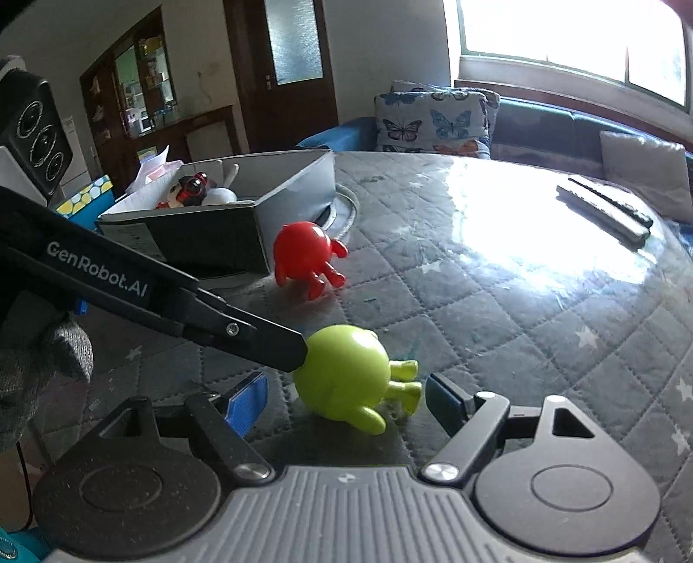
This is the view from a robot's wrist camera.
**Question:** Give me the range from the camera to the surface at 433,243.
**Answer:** The depth of the surface at 433,243 is 30.9 centimetres.

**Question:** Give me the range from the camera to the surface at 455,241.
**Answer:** The depth of the surface at 455,241 is 30.9 centimetres.

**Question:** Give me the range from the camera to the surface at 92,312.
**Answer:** The depth of the surface at 92,312 is 29.1 centimetres.

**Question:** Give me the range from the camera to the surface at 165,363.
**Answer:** The depth of the surface at 165,363 is 22.1 centimetres.

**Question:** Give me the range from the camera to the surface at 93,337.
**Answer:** The depth of the surface at 93,337 is 25.6 centimetres.

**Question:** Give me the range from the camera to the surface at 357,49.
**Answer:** The depth of the surface at 357,49 is 159.4 centimetres.

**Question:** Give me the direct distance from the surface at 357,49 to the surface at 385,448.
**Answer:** Going straight from the surface at 357,49 to the surface at 385,448 covers 220.3 centimetres.

